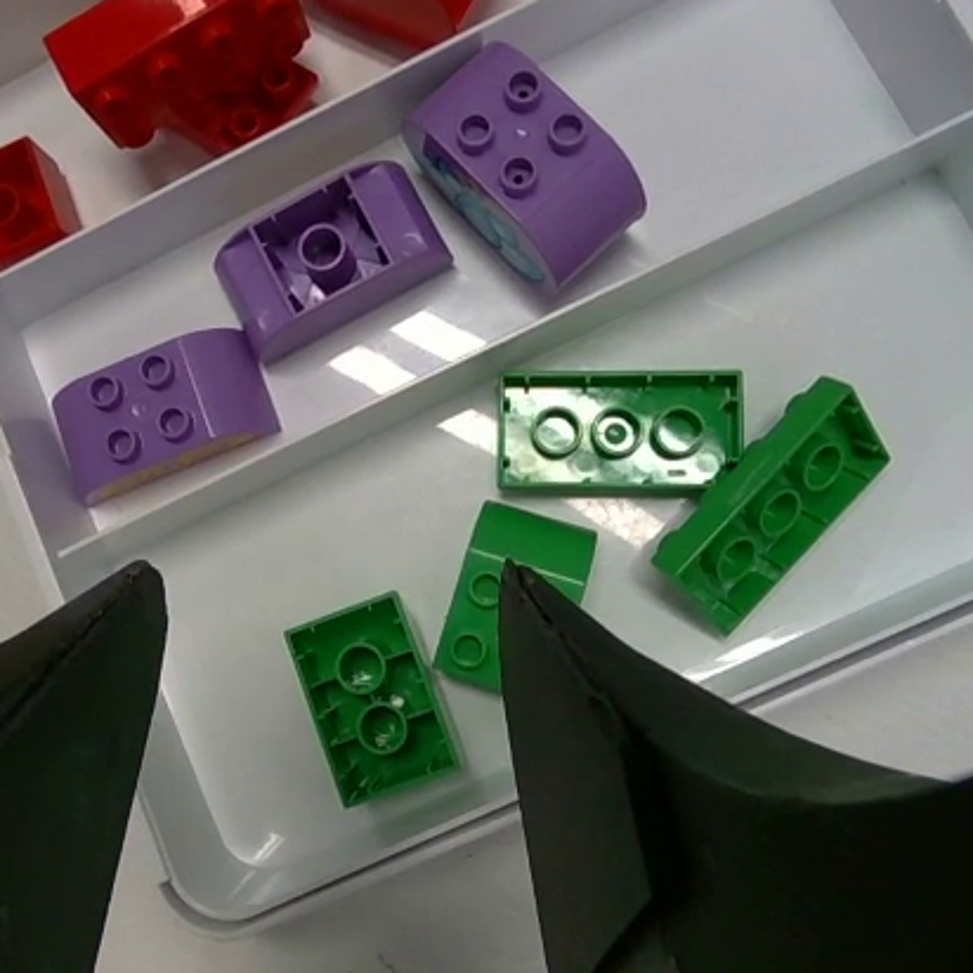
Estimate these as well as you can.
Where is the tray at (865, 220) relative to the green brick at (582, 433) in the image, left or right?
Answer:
Right
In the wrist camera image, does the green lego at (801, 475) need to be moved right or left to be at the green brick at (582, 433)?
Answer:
Left
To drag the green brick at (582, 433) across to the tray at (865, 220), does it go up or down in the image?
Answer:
Up
